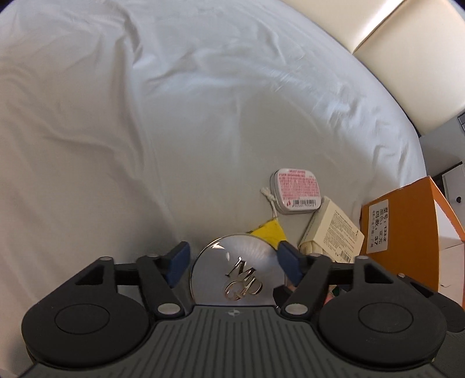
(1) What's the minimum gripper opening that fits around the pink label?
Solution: 33 mm
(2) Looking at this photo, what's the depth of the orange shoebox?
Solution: 184 mm
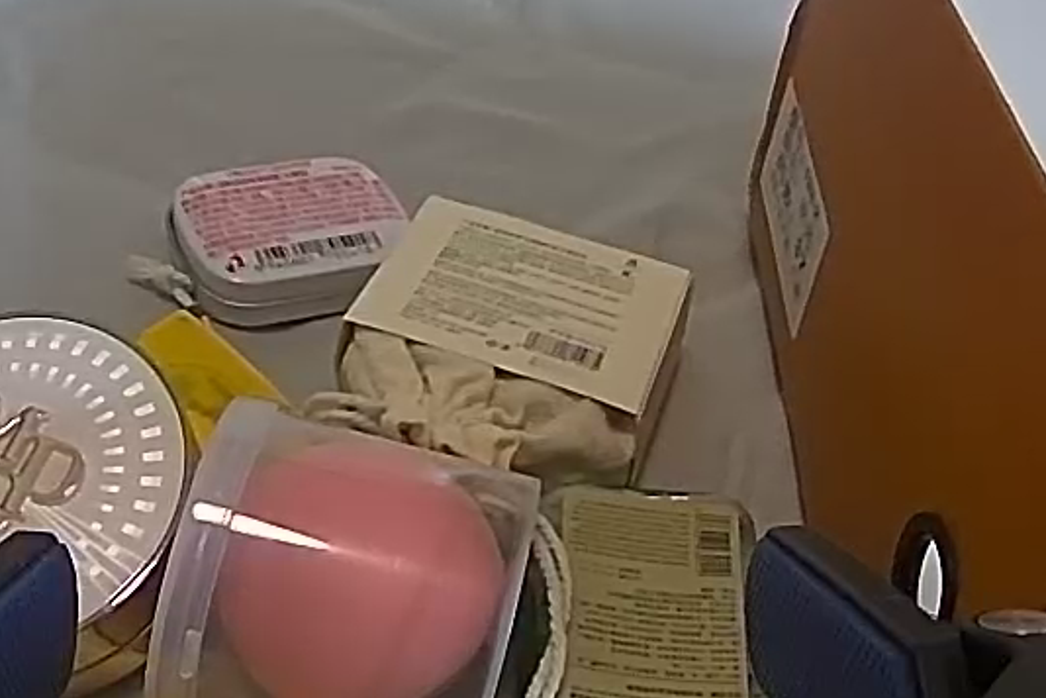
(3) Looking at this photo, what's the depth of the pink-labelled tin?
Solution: 367 mm
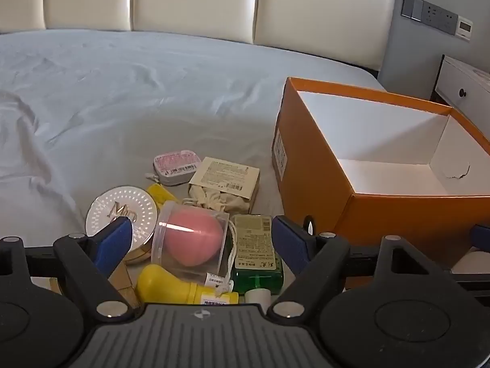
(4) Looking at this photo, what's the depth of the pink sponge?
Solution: 244 mm
